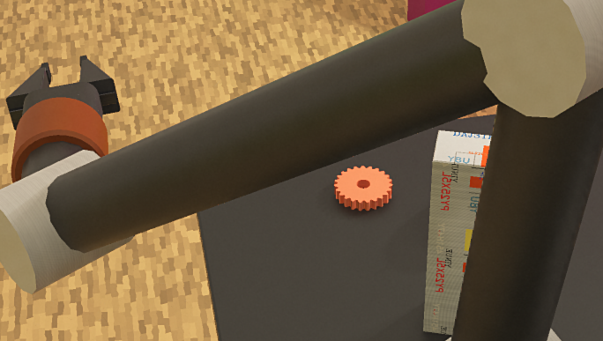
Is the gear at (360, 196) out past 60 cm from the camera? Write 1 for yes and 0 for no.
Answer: 1
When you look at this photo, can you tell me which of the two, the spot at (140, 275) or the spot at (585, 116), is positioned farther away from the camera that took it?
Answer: Farther: the spot at (140, 275)
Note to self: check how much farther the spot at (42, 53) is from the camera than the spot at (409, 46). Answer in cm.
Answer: Roughly 214.6 cm farther from the camera.
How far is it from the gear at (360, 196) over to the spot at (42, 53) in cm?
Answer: My estimate is 185.5 cm.
